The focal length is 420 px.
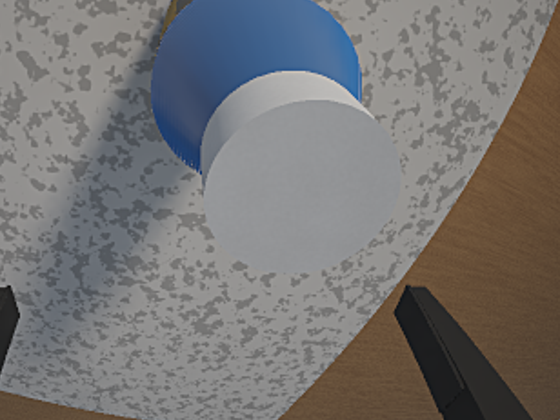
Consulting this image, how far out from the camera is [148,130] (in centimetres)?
19.5

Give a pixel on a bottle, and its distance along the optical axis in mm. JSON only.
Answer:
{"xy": [277, 130], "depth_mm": 54}

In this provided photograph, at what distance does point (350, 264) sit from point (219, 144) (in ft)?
0.76

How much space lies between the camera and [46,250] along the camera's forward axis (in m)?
0.22

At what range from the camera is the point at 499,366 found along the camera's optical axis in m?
2.14

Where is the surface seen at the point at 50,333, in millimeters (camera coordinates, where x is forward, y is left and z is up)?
(268, 168, -94)

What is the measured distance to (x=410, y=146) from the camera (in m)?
0.23

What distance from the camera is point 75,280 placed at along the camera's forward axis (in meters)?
0.24

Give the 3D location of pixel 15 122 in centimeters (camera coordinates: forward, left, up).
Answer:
(17.5, 12.9, 4.6)

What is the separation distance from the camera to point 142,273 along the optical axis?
0.812 ft

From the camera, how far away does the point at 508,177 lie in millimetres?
1308

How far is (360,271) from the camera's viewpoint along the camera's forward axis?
28.1cm
